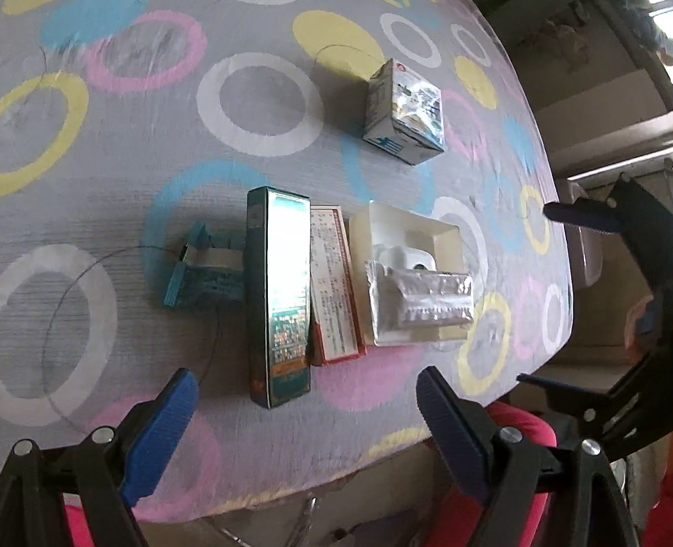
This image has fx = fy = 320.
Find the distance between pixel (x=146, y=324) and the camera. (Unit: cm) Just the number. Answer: 15
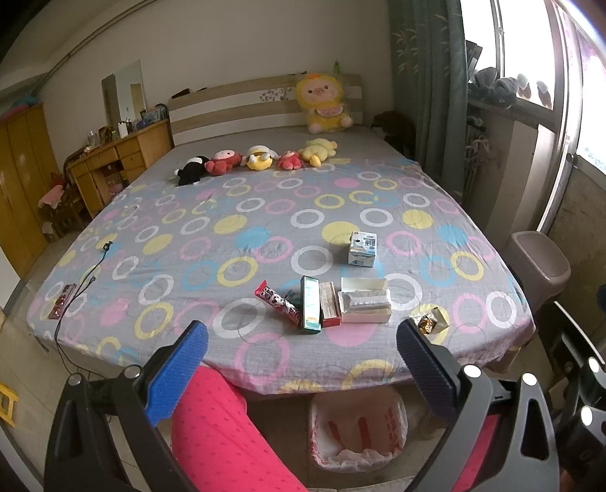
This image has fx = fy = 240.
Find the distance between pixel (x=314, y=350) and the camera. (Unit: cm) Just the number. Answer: 39
